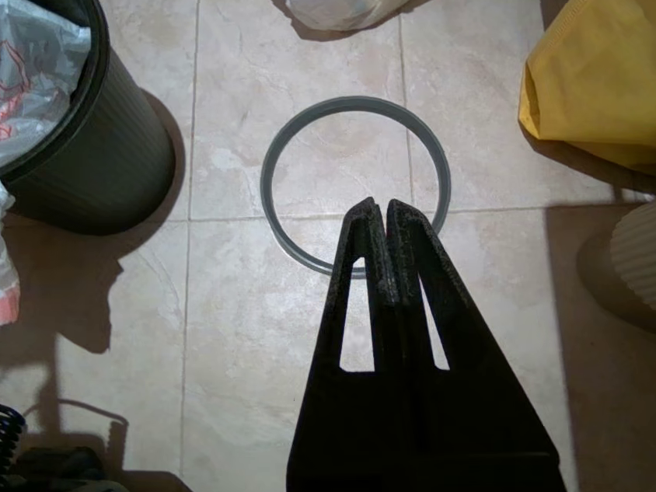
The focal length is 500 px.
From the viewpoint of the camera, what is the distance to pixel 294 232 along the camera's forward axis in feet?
2.213

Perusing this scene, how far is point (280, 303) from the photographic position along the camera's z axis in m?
0.657

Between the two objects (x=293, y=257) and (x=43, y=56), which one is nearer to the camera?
(x=43, y=56)

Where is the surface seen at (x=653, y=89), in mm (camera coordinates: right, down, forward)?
(336, -161, 495)

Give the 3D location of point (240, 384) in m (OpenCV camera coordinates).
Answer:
(-0.110, 0.175, 0.639)

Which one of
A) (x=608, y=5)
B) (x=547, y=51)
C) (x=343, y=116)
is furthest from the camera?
(x=343, y=116)

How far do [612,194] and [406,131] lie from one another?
296mm

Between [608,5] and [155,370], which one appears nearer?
[608,5]

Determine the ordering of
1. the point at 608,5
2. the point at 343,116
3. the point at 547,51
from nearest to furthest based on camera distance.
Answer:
the point at 608,5 → the point at 547,51 → the point at 343,116

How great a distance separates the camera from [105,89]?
1.541 feet

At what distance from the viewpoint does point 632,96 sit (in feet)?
1.695

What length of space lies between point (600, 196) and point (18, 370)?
0.805 meters

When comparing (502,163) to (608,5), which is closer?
(608,5)

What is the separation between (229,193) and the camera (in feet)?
2.260

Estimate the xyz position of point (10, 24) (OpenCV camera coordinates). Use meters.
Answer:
(-0.319, -0.223, 0.504)

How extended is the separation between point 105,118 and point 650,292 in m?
0.592

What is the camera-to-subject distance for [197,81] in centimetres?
72.1

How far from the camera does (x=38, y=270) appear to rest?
2.234ft

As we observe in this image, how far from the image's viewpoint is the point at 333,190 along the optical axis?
0.684m

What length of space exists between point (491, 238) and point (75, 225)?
0.532 m

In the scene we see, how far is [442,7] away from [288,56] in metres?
0.241

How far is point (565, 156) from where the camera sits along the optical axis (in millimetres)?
677

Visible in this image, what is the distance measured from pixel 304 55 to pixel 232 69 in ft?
0.346
